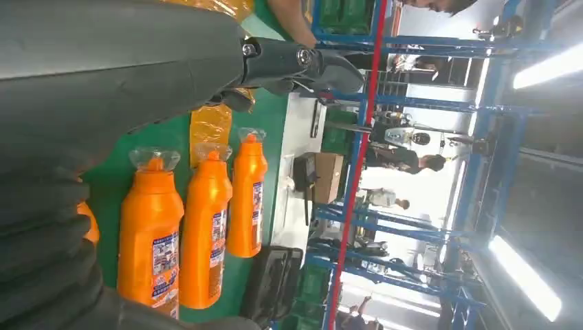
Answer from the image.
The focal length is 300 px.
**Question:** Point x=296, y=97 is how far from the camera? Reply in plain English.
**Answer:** In camera coordinates, point x=296, y=97 has a depth of 92.4 centimeters.

